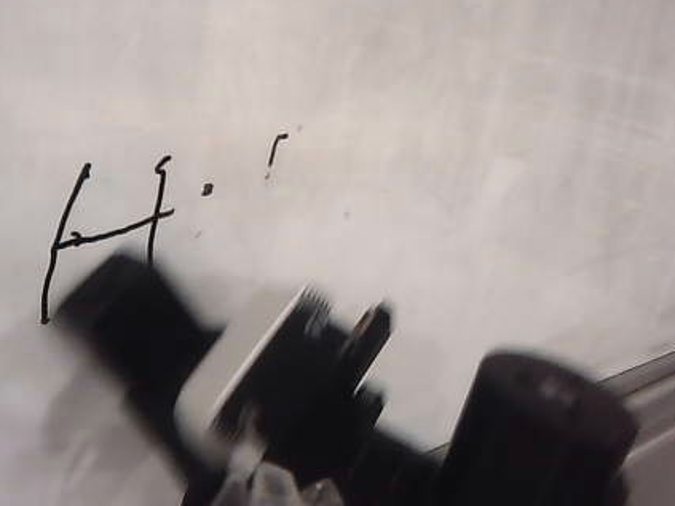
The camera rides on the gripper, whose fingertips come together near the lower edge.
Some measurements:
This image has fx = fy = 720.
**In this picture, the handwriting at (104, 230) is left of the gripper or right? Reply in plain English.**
I'm going with left.

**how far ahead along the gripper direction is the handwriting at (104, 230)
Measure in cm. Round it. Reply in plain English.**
The handwriting at (104, 230) is 24cm ahead.

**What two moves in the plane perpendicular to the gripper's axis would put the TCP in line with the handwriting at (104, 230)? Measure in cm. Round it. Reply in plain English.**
You'd move 10cm left and 10cm down.

